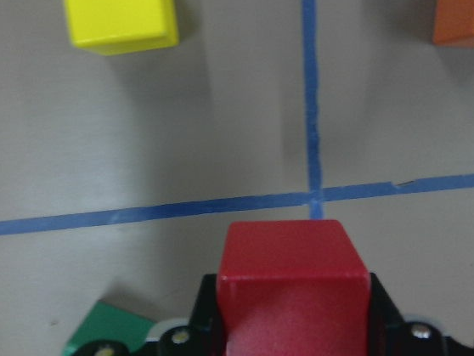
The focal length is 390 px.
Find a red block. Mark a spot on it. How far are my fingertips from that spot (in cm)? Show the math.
Where the fingertips would meet: pixel (287, 294), depth ≈ 16.0 cm
Red block: pixel (293, 281), depth ≈ 12.6 cm
Forward = object depth − fingertip depth = 12.6 − 16.0 = -3.4 cm
Right of the fingertips ≈ -0.1 cm
Down from the fingertips ≈ -1.6 cm
Total distance = √(forward² + right² + down²) = √((-3.4)² + (-0.1)² + (-1.6)²) = 3.8 cm
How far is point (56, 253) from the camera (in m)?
0.272
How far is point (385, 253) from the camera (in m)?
0.285
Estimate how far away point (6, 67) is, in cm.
25.3
